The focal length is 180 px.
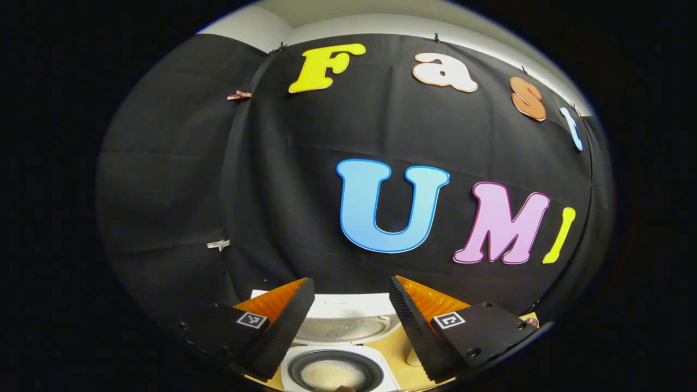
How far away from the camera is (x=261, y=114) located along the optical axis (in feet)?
1.748

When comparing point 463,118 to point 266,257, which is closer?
point 463,118

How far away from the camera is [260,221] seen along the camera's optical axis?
59.3 cm

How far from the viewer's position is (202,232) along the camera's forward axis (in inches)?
19.53

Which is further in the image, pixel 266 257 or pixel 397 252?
pixel 266 257

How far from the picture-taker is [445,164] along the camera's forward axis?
1.428 ft

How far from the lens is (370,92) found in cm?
45.9

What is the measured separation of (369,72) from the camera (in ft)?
1.470

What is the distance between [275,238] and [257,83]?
778 mm

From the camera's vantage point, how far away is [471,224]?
43.2 cm

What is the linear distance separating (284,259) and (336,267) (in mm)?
204

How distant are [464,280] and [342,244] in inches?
17.77

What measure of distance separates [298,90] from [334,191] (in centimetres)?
46.1

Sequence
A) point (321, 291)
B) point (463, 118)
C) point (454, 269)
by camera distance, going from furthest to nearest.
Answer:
1. point (321, 291)
2. point (454, 269)
3. point (463, 118)

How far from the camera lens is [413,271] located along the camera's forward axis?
48.9 centimetres

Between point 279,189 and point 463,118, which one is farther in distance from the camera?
point 279,189

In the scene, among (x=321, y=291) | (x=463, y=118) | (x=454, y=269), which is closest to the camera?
(x=463, y=118)

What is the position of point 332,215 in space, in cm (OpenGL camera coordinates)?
(-5.4, -5.3, -54.0)

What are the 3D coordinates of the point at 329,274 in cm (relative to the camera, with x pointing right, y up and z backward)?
(-7.1, -29.1, -55.3)

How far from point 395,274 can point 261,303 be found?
504mm

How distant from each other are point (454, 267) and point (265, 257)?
69.4 centimetres

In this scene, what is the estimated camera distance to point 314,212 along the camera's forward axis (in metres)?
0.549

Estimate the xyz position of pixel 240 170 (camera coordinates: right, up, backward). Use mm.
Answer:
(-422, 131, -575)
